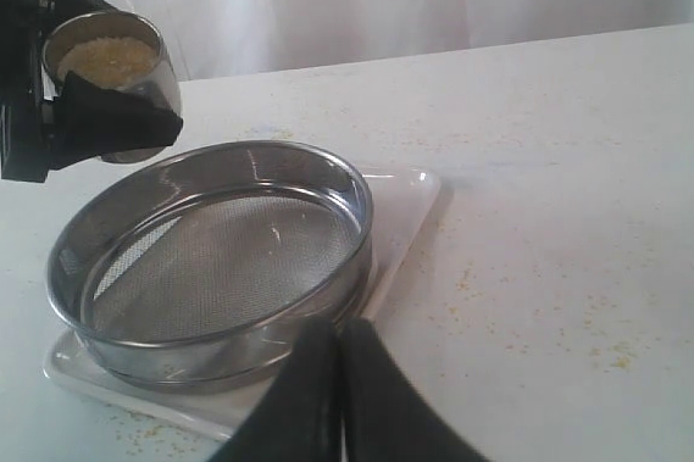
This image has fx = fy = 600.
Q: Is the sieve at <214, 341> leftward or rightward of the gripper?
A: Left.
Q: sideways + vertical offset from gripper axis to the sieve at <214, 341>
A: Left 5.6 centimetres, then down 9.5 centimetres.
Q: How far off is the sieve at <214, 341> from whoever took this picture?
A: Approx. 30.0 centimetres.
